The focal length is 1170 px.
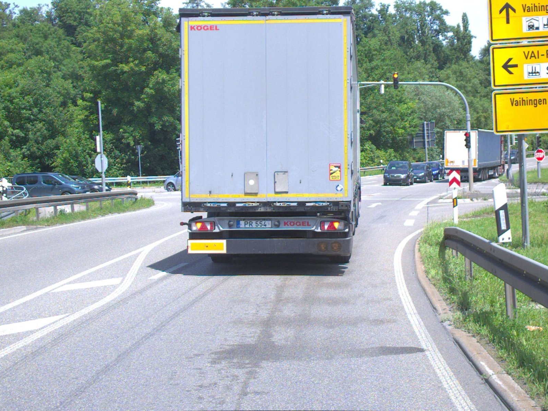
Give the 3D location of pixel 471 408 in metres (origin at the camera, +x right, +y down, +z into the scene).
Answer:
(1.32, 1.35, 7.83)

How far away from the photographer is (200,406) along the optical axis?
7.80 meters

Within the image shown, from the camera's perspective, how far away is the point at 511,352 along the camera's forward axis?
938 centimetres

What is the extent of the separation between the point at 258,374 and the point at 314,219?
1150cm

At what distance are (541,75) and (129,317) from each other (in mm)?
10391

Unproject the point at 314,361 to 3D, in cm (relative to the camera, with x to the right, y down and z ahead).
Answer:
(34, 130, 984)

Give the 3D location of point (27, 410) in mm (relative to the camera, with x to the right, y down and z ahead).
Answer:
(-1611, 1333, 7672)

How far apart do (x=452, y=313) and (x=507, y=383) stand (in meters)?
4.46

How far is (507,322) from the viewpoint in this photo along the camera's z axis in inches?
426

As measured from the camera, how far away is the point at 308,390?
8.42 meters

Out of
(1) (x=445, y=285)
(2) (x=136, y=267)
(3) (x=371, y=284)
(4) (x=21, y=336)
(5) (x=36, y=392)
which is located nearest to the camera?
(5) (x=36, y=392)

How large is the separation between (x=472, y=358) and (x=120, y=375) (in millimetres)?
2969

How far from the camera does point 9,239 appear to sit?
86.9 ft

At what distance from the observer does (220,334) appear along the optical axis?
37.1 ft

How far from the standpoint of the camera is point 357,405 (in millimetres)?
7851

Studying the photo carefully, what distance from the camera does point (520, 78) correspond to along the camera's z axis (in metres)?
20.3

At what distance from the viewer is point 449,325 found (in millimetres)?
11952

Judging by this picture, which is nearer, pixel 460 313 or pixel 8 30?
pixel 460 313

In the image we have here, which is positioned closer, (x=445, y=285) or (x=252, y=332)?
(x=252, y=332)

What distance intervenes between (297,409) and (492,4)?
45.7ft

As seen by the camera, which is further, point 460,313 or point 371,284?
point 371,284

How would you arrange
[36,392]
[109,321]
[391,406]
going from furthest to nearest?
[109,321] > [36,392] > [391,406]

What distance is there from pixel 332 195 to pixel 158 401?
30.1 ft
